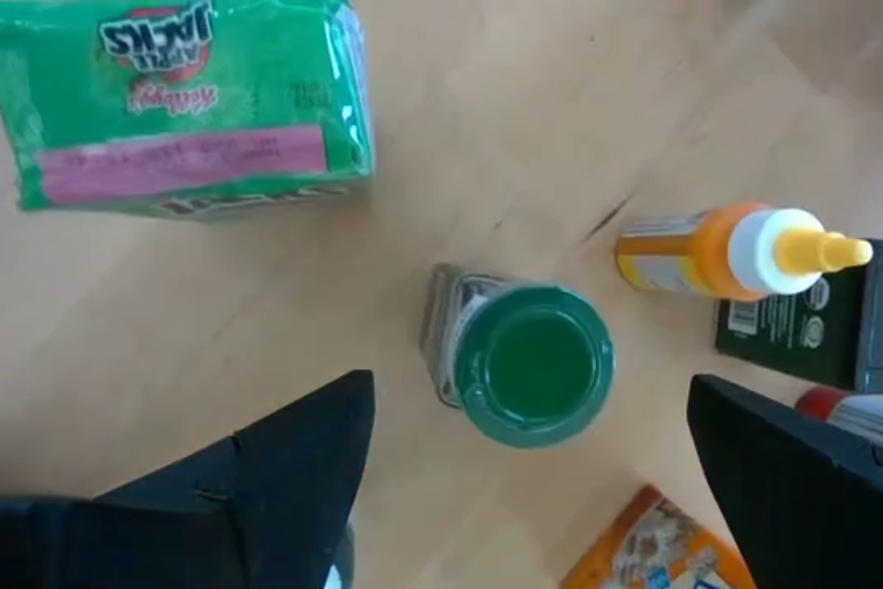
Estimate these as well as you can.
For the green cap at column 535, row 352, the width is 4.3 centimetres.
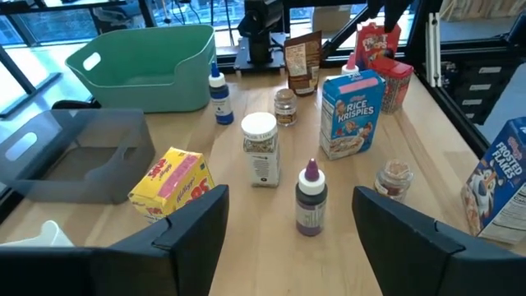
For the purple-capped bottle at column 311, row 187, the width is 3.2 centimetres.
